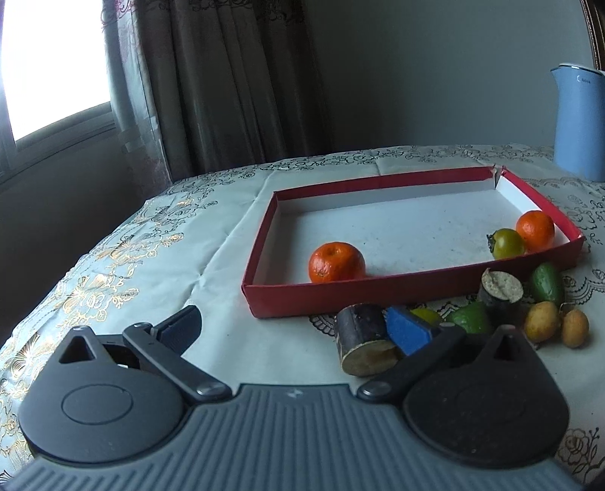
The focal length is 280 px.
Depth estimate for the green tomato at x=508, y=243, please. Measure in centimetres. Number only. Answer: 19.0
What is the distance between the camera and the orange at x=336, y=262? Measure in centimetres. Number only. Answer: 20.8
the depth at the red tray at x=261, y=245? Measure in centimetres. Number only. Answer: 26.6
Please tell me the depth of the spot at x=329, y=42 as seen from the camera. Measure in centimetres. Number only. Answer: 106.9
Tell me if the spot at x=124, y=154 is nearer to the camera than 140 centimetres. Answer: Yep
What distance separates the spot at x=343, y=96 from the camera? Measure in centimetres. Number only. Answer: 117.9
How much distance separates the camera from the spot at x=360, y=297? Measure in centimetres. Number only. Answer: 19.5
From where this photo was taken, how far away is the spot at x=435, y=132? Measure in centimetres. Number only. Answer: 103.6
